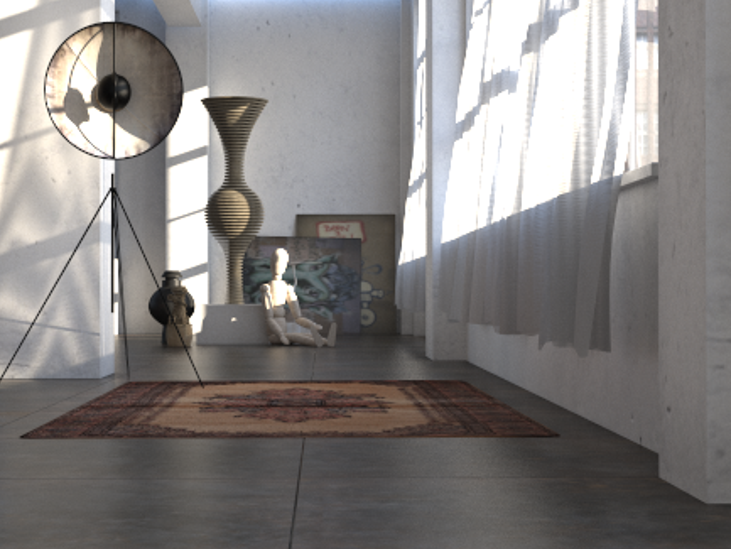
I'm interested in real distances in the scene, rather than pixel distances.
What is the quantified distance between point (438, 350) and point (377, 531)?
24.6ft

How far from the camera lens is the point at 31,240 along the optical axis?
330 inches

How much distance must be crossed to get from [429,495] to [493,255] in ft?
10.6

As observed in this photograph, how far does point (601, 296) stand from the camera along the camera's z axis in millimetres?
4711

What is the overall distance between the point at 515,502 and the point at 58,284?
17.6ft

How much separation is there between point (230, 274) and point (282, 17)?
438 centimetres

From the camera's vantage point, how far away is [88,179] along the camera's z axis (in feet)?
27.5

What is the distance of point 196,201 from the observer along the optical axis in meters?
16.9

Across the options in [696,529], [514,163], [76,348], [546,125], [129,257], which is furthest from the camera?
[129,257]

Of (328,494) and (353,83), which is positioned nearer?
(328,494)

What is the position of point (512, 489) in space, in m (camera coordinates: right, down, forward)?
(0.36, 0.53, 3.68)

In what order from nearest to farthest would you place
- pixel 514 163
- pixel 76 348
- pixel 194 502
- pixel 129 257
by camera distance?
pixel 194 502 < pixel 514 163 < pixel 76 348 < pixel 129 257

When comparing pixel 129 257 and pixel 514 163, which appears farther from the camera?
pixel 129 257

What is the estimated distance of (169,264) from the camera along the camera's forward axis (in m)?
16.9

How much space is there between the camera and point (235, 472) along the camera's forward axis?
4.02 meters

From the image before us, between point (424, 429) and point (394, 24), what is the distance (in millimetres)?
12691

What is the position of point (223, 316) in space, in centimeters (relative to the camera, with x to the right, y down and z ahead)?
(-132, 39, 1385)

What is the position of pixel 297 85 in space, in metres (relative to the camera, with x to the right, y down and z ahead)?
(-0.79, -2.20, 17.36)

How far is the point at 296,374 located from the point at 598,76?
433 cm

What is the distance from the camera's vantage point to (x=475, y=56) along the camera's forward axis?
940cm

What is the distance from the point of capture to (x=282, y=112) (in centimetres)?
1734

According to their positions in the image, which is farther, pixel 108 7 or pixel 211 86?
pixel 211 86

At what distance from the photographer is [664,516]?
324cm
